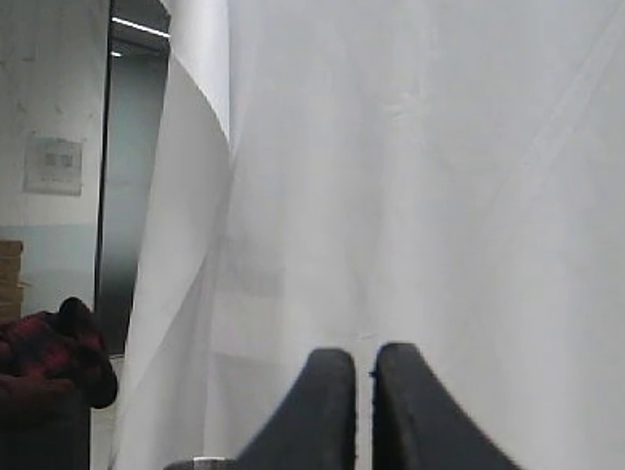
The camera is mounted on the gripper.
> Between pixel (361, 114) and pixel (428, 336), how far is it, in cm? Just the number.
24.6
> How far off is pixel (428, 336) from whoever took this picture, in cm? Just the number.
79.1
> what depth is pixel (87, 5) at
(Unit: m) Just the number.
4.995
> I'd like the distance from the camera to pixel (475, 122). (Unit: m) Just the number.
0.769
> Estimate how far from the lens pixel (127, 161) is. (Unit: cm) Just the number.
518.8
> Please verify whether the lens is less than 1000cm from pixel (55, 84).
Yes
